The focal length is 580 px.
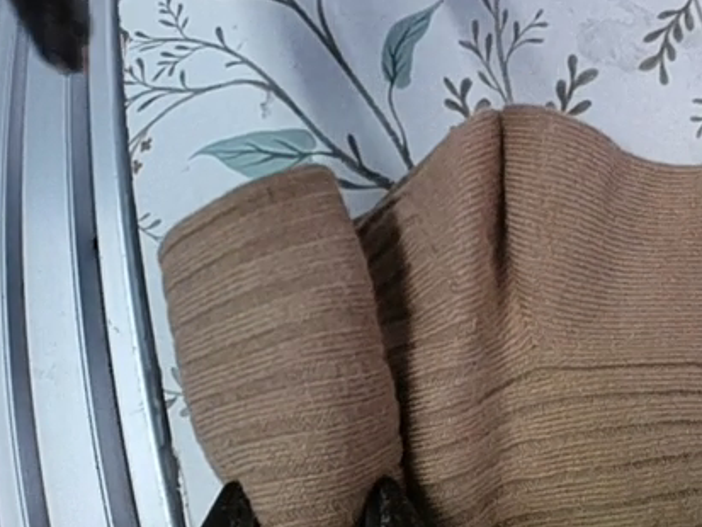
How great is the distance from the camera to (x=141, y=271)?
140 mm

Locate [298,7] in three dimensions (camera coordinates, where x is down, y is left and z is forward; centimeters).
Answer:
(-7.2, 1.4, 15.1)

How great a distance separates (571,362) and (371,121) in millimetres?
72

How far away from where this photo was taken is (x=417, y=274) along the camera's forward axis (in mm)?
104

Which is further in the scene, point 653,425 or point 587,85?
point 587,85

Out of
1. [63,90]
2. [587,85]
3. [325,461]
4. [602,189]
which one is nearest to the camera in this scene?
[325,461]

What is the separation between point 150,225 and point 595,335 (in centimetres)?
10.9

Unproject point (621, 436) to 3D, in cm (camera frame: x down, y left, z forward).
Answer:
(3.1, -4.8, 9.3)

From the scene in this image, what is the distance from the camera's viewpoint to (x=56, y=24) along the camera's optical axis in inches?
2.39

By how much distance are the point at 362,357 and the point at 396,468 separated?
2.1 cm

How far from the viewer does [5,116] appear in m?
0.175

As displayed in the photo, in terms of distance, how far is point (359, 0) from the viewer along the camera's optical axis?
14.6 centimetres

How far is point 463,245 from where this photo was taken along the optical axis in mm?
100

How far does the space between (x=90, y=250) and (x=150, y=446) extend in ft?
0.186

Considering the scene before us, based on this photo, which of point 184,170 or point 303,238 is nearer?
point 303,238

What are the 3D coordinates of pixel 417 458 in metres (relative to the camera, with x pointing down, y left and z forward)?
(0.033, -0.011, 0.094)

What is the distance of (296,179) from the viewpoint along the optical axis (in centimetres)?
9.5

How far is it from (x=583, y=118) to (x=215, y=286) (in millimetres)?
87

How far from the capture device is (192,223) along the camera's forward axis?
0.097m

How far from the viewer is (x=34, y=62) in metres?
0.179

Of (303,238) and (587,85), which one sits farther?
(587,85)

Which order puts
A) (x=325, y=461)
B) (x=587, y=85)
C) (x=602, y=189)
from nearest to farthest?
1. (x=325, y=461)
2. (x=602, y=189)
3. (x=587, y=85)
